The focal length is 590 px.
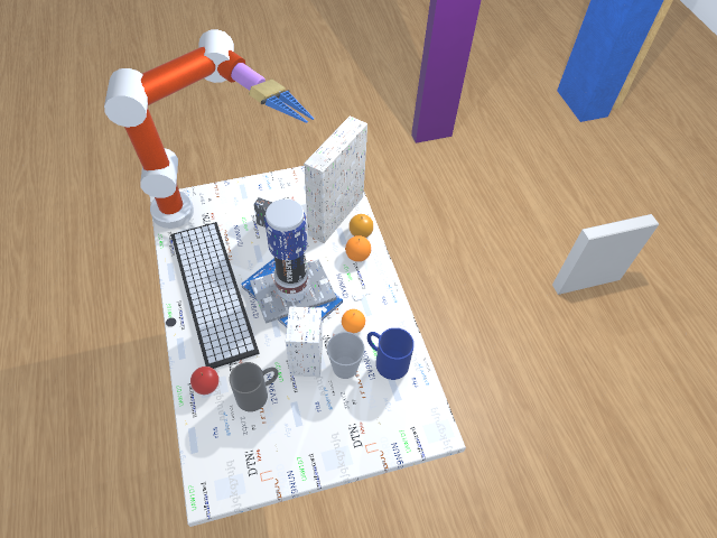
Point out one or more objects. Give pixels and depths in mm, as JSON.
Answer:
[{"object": "cup", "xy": [345, 353], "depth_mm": 1426}, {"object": "jar", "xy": [286, 229], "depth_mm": 1252}, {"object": "book", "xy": [279, 305], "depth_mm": 1485}, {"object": "box", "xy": [304, 341], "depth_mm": 1266}]

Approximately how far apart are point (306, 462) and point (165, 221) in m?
0.77

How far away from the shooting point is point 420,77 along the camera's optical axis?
2760 mm

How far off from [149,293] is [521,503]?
5.407 ft

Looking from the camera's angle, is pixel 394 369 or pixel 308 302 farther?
pixel 308 302

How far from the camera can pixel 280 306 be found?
1483mm

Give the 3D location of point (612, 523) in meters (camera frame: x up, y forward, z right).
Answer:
(-0.849, 2.007, 0.844)

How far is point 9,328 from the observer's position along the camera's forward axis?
234.2 centimetres

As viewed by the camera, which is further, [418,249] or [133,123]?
[418,249]

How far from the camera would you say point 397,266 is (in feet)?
8.48

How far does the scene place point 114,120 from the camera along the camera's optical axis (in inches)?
52.49

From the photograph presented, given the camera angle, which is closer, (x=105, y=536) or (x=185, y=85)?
(x=185, y=85)

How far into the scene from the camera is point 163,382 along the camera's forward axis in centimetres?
223.4

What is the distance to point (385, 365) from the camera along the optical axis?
53.60 inches

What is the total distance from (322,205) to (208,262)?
0.34 m

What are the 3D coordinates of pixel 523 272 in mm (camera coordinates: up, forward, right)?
(-17, 2588, 713)

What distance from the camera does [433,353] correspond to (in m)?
2.35

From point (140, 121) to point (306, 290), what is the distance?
1.828ft
